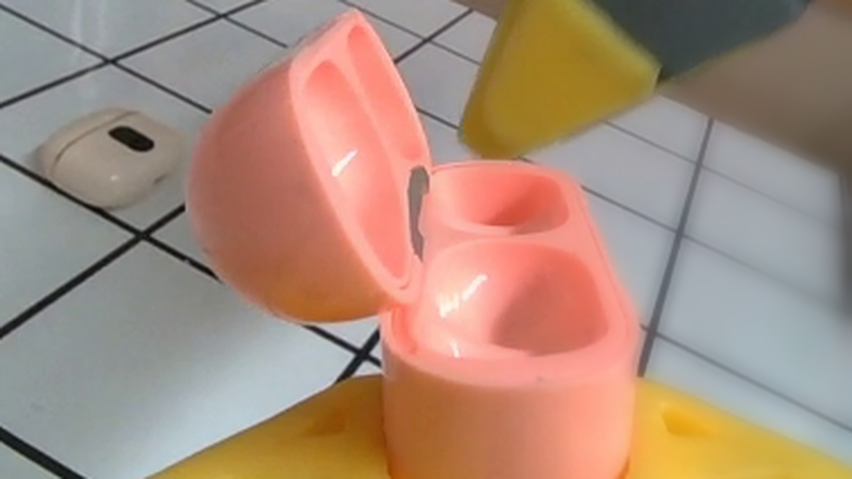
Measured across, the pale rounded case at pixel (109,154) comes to 0.04 m.
